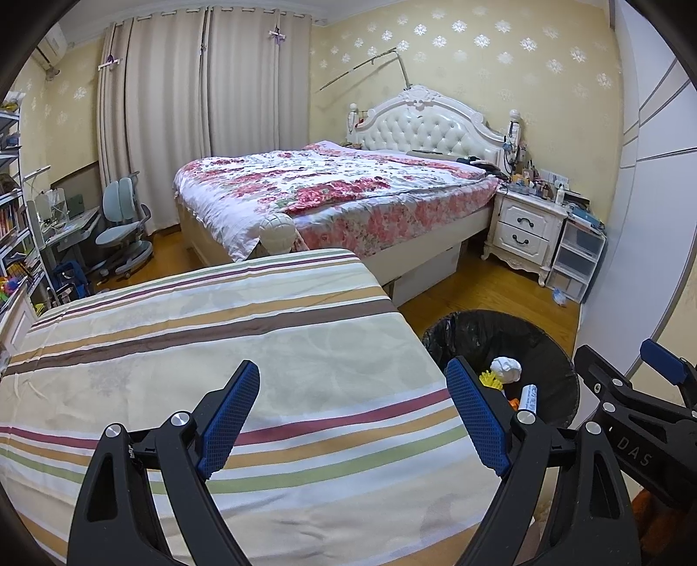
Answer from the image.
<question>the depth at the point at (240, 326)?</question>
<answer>29.7 cm.</answer>
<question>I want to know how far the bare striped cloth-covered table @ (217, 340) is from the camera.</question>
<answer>27.5 cm.</answer>
